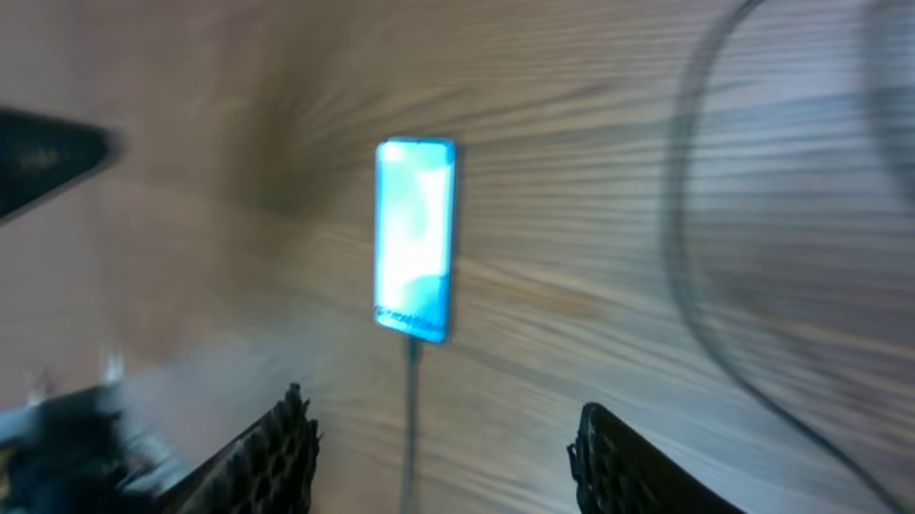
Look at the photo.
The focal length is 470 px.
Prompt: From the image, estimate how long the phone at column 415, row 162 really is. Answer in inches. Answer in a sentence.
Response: Based on the photo, the length of the phone at column 415, row 162 is estimated at 6.2 in.

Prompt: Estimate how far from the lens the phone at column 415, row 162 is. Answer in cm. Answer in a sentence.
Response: Measured from the camera, the phone at column 415, row 162 is 35.8 cm away.

